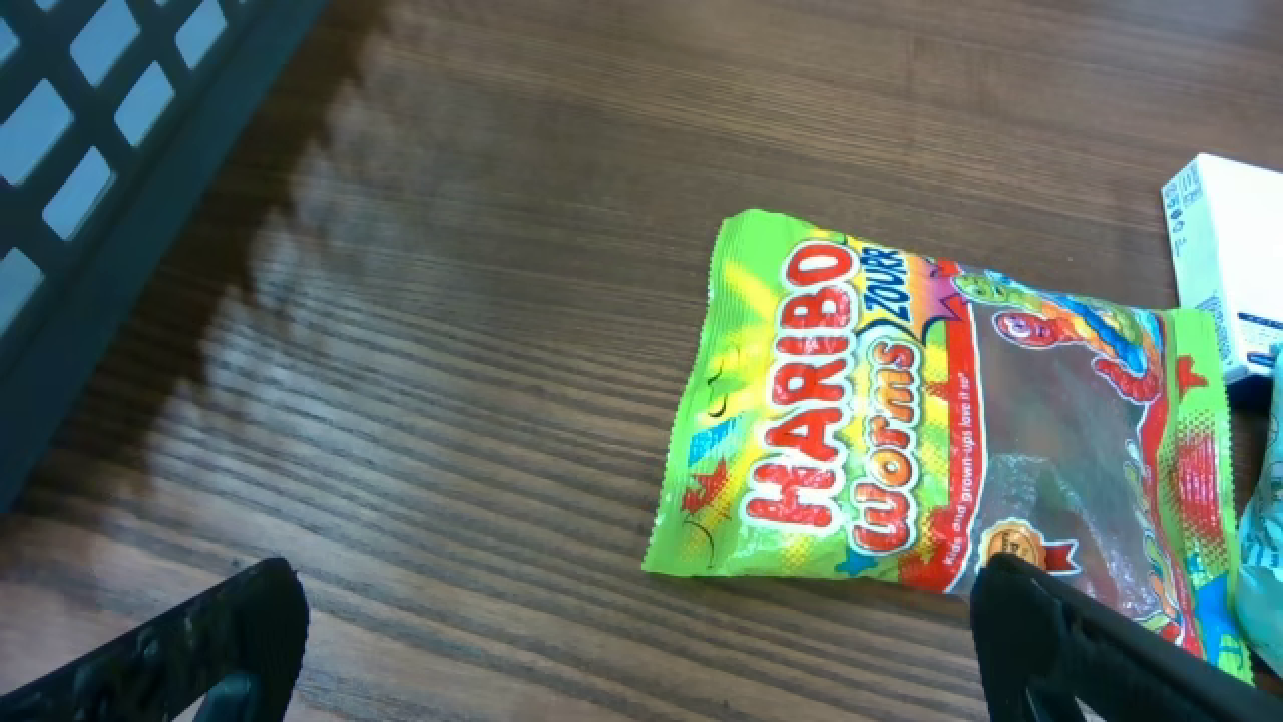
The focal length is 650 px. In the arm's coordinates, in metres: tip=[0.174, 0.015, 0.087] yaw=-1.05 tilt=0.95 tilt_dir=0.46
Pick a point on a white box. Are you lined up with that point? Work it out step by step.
White box: pixel (1223, 197)
Spot straight below the gripper: (609, 648)
Offset right in the picture ~ 0.239 m
Offset up in the picture ~ 0.166 m
Picture right, in the arm's axes = (cos(yaw), sin(yaw)) = (cos(-1.05), sin(-1.05)) = (0.498, -0.867)
Picture up, in the arm's axes = (-sin(yaw), cos(yaw)) = (0.867, 0.498)
Move = offset right * picture right + offset up * picture up = 0.239 * (0.498, -0.867) + 0.166 * (0.867, 0.498) = (0.263, -0.125) m
Target = tip + move = (0.174, 0.015) + (0.263, -0.125) = (0.437, -0.110) m
Length of the move = sqrt(0.263**2 + (-0.125)**2) = 0.291 m
Lined up (within 0.02 m)? 0.291 >= 0.02, so no
